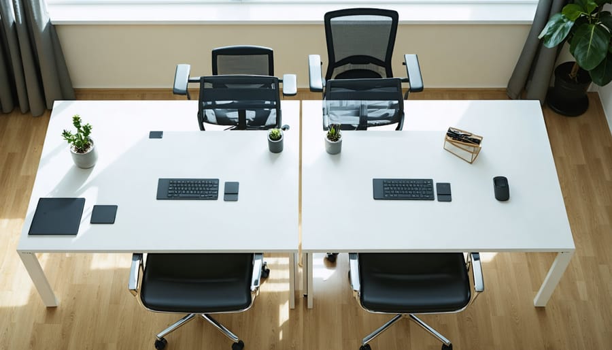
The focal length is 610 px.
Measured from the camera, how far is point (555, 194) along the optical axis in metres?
3.18

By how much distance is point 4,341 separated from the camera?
11.1 ft

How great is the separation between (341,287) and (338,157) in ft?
2.68

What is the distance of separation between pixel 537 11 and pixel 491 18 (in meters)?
0.31

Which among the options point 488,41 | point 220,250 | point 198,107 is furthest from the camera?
point 488,41

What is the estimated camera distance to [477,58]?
465 centimetres

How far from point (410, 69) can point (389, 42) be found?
0.73 feet

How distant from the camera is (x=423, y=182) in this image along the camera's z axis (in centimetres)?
321

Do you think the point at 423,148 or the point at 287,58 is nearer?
the point at 423,148

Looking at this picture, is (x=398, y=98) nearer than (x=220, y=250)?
No

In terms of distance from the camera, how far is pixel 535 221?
10.1ft

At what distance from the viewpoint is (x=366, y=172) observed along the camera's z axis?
128 inches

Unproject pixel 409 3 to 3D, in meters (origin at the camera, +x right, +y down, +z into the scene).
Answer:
(0.77, -1.27, 4.55)

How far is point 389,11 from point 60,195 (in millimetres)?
2199

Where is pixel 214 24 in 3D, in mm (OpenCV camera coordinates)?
(-660, -1082, 4414)

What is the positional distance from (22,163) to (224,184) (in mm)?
1840

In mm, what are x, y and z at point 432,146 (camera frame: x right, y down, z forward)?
(700, -157, 3398)

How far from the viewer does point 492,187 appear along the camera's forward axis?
320cm

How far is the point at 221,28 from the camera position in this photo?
175 inches

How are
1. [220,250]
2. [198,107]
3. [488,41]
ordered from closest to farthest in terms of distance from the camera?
[220,250], [198,107], [488,41]

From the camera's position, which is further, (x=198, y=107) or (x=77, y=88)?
(x=77, y=88)

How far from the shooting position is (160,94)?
4801mm

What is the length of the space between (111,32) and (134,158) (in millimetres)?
1544
